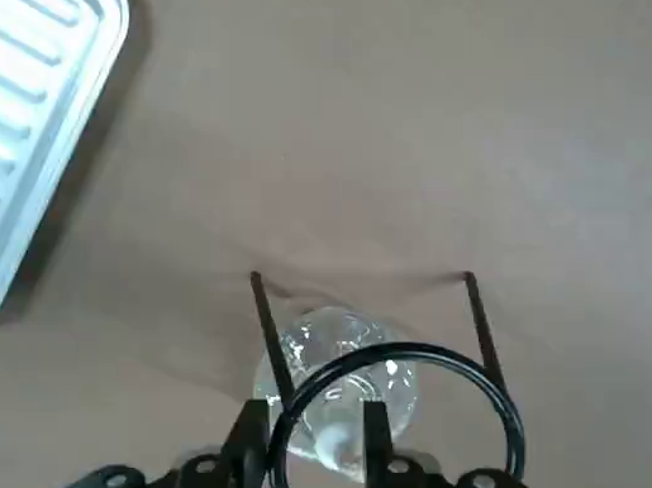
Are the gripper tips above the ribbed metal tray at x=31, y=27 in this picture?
Nope
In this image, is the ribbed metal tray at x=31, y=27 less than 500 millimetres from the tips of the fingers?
Yep
